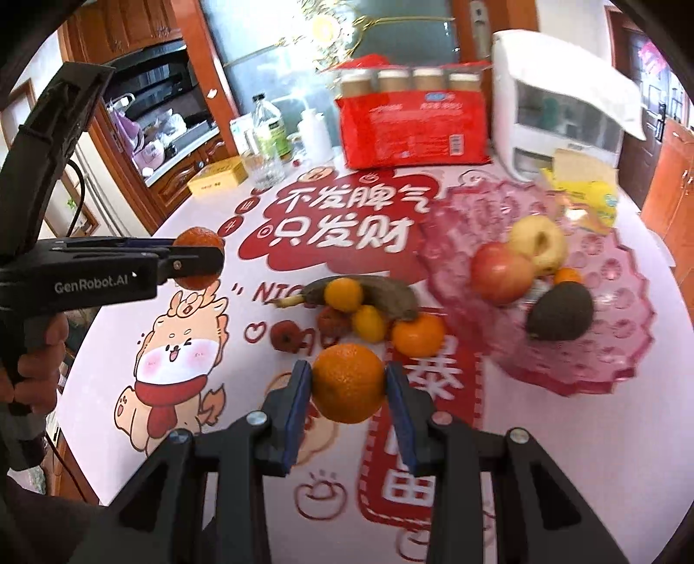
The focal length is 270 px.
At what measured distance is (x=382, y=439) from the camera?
0.198m

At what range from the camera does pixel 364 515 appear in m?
0.159

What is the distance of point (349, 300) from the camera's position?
24.0 centimetres

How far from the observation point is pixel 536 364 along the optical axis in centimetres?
16.3

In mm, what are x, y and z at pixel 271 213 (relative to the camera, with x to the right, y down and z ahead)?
(-138, -153, 445)

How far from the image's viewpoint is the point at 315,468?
19.1cm

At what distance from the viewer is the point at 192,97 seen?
1.497 meters

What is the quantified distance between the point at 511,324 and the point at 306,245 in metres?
0.281

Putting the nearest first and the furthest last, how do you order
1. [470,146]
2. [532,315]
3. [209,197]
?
[532,315] < [470,146] < [209,197]

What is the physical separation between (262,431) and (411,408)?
0.163 ft

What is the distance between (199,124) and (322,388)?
1.939 m

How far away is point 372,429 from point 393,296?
4.50 inches

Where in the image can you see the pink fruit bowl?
(607,347)

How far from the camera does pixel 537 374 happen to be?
0.137 m

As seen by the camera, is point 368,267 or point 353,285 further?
point 368,267

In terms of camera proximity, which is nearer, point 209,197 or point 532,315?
point 532,315

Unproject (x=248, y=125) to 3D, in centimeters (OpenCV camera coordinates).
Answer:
(-27.3, -47.8, 57.9)

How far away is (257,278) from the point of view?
345 millimetres
